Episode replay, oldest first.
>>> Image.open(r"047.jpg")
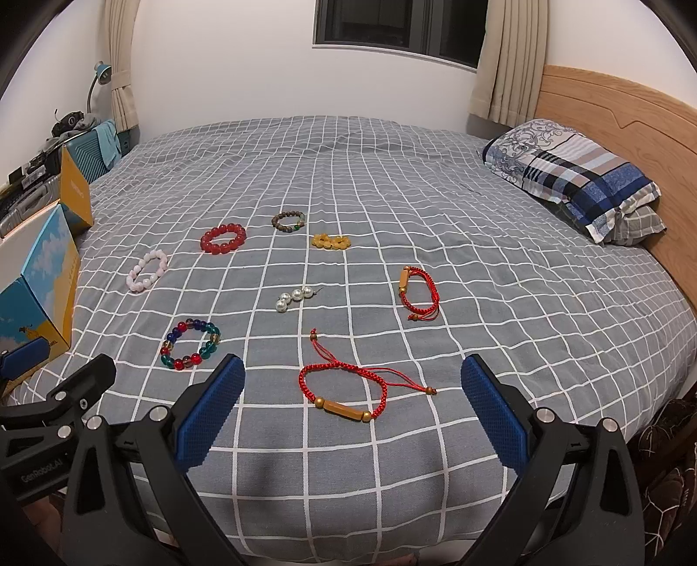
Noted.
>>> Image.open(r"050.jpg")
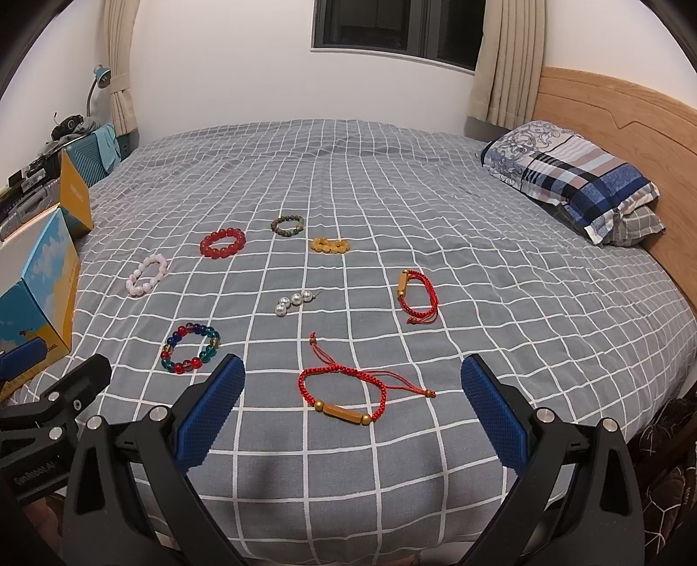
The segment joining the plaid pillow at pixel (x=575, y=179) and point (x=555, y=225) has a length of 0.153 meters.
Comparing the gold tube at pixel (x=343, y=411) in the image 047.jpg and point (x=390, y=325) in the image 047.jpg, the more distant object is point (x=390, y=325) in the image 047.jpg.
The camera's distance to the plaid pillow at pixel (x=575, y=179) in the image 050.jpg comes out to 0.489 meters.
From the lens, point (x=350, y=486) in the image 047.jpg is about 0.143 meters away.
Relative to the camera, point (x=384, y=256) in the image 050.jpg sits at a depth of 0.362 meters.
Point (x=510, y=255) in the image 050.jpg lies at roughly 0.379 meters from the camera.
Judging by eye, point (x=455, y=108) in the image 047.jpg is 1.060 meters from the camera.
